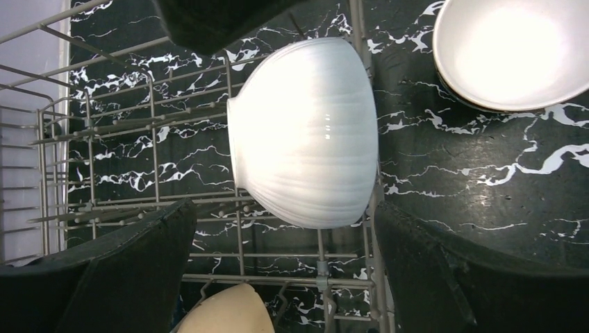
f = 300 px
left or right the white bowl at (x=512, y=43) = right
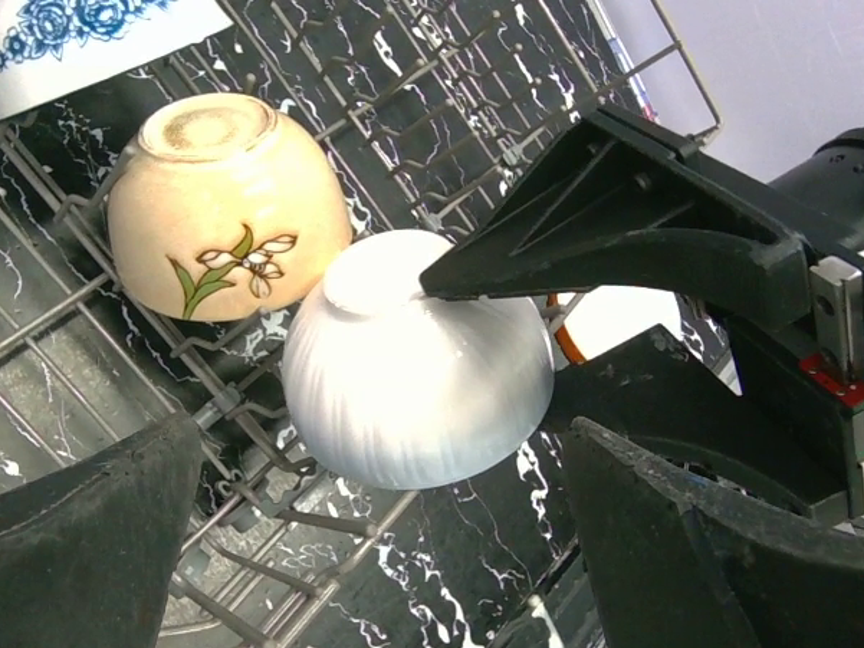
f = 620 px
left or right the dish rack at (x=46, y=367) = left
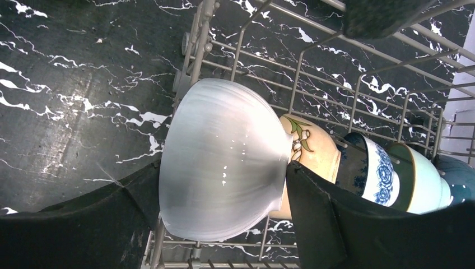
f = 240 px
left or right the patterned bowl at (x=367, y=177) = right
